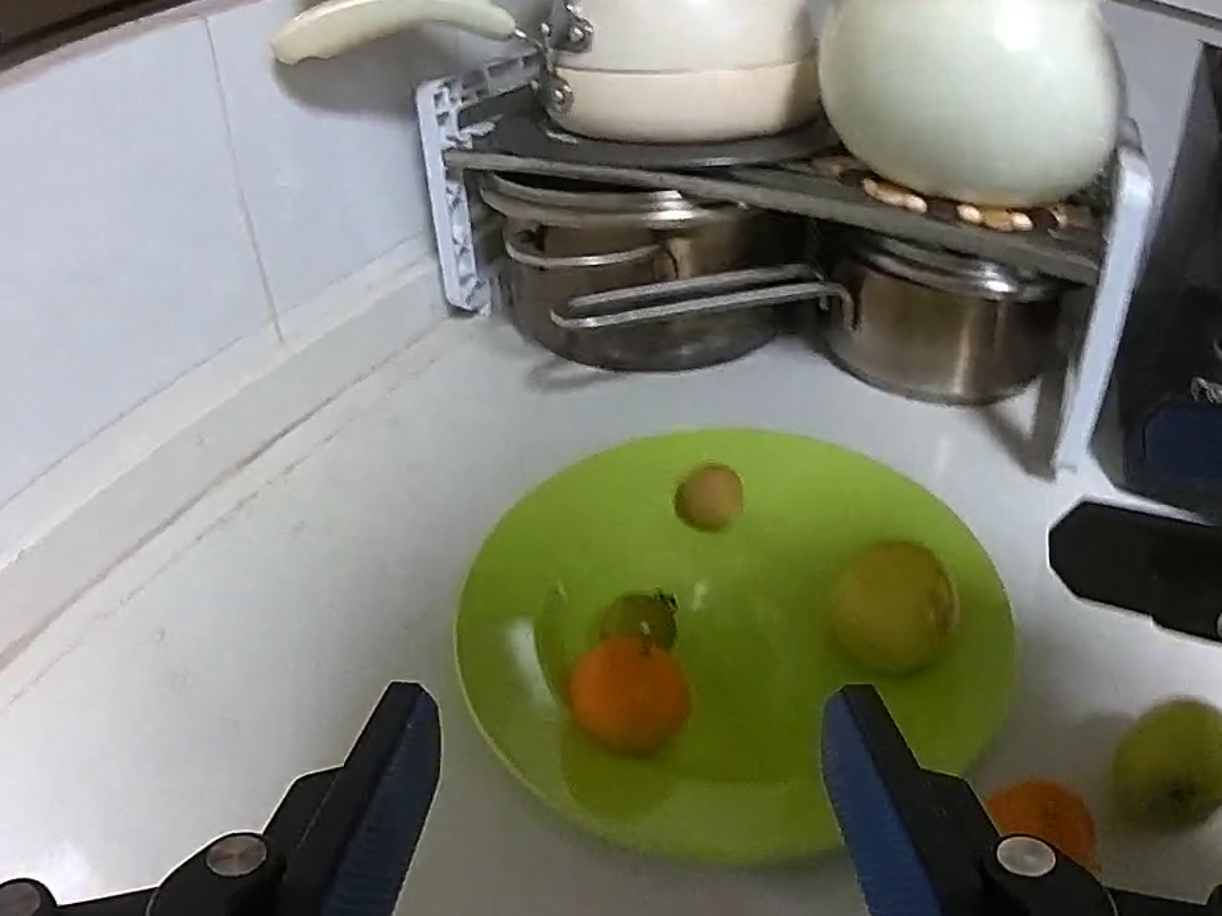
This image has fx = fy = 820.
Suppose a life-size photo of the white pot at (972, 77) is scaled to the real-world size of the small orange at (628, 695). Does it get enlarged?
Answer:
no
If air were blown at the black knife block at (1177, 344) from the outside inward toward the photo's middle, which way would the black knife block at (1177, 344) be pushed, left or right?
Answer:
left
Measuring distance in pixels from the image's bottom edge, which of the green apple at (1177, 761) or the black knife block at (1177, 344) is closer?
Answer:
the green apple
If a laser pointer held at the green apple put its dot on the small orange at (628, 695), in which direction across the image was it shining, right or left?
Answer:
left
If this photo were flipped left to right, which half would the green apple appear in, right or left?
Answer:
left
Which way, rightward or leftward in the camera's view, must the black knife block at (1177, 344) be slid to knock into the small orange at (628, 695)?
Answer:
leftward
